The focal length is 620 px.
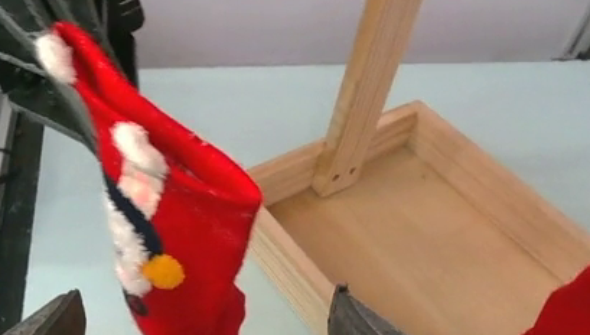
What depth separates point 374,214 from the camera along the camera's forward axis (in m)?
0.601

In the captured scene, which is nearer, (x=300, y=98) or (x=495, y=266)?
(x=495, y=266)

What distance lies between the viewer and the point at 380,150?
2.114 ft

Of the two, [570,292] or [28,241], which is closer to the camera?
[570,292]

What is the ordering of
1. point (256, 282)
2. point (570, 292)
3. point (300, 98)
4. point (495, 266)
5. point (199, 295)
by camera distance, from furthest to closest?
point (300, 98)
point (495, 266)
point (256, 282)
point (570, 292)
point (199, 295)

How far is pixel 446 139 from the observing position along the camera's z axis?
25.03 inches

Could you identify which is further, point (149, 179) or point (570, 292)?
point (570, 292)

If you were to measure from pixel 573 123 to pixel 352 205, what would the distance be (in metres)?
0.307

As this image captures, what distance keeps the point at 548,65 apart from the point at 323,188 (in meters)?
0.397

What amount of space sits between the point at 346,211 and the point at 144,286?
1.445 feet

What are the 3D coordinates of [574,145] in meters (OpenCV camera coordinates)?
(0.300, -0.021, 0.727)

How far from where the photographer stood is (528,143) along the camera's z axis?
0.718 m

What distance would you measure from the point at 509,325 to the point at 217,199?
44.7 centimetres

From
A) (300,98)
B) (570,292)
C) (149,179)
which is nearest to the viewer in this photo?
(149,179)

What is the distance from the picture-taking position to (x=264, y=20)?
2.615ft

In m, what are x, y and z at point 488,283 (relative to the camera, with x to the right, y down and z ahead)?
(0.166, 0.102, 0.560)

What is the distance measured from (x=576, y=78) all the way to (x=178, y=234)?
0.769 metres

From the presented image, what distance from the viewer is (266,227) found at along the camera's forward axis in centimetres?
51.4

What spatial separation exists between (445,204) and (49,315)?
21.35 inches

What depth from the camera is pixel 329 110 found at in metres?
0.713

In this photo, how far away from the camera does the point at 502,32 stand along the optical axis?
2.890 feet

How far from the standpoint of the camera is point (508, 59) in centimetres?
91.5

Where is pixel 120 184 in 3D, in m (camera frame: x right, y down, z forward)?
(-0.044, 0.004, 0.151)
